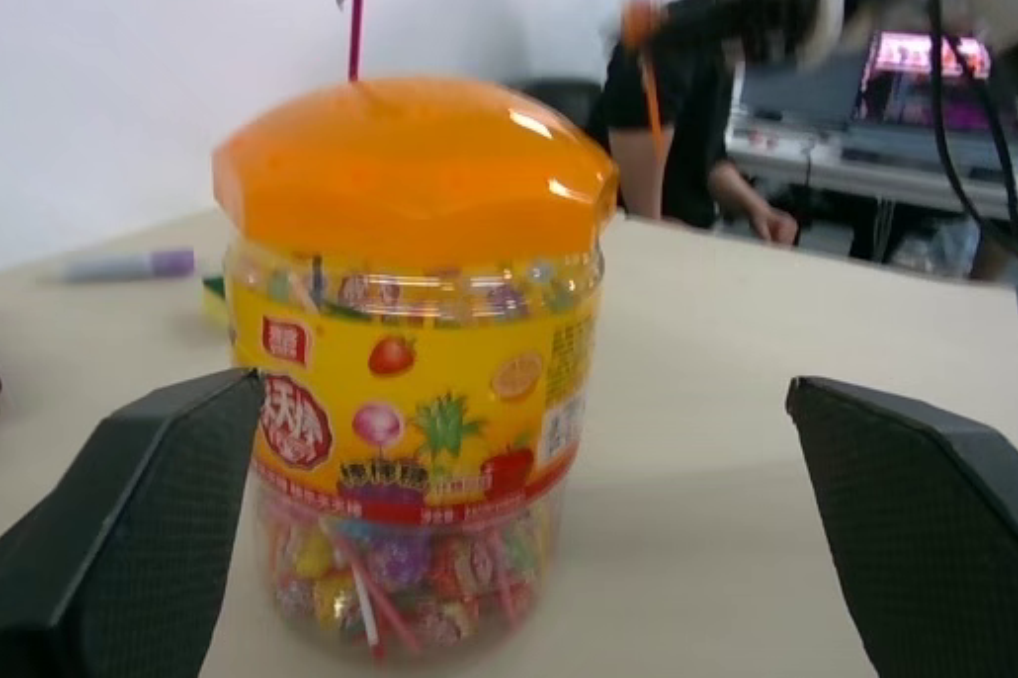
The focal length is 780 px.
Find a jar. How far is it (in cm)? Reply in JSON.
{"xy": [414, 261], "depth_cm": 19.7}
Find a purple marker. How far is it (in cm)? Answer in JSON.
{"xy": [159, 265], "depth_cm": 58.6}
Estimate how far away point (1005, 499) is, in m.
0.066
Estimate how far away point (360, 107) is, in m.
0.220
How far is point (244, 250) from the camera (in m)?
0.217
